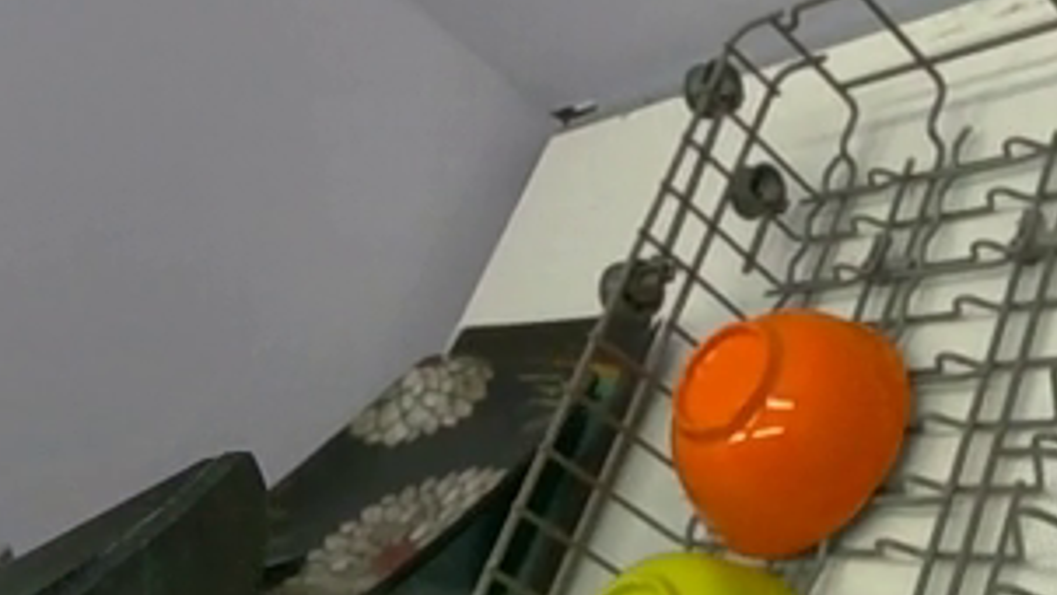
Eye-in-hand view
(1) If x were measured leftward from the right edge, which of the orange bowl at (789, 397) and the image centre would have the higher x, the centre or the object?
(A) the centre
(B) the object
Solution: (A) the centre
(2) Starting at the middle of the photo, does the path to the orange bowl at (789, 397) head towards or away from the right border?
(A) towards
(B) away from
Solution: (A) towards
